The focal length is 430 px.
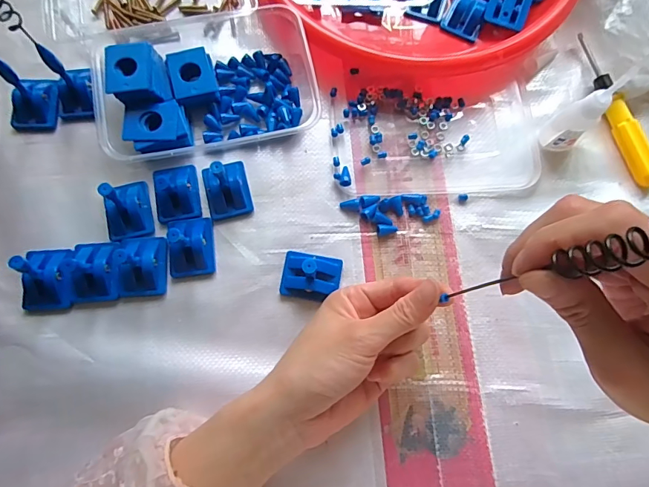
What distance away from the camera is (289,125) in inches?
13.90

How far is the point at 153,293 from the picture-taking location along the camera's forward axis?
0.33m

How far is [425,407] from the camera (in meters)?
0.31

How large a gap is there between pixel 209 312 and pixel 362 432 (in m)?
0.14

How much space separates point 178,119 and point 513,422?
0.34 meters

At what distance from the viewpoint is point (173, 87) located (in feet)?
1.15

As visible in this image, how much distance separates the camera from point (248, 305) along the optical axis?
329 mm

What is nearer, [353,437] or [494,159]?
[353,437]

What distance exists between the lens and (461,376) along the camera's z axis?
0.32 m

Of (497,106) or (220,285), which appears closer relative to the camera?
(220,285)

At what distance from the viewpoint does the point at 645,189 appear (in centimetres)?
35.7

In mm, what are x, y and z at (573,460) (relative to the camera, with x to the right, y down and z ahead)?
(176, 154, 307)

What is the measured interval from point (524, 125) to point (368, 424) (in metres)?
0.27

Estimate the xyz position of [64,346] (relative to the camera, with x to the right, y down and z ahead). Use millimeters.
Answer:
(-189, 75, 317)

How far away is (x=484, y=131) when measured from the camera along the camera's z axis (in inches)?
14.45

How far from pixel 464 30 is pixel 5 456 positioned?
491 millimetres

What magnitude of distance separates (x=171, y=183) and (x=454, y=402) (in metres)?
0.27

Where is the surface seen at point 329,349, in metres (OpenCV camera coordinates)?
(0.003, 0.063, 0.257)

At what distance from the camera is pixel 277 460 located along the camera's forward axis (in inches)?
10.46

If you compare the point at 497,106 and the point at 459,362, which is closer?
the point at 459,362

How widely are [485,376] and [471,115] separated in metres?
0.21
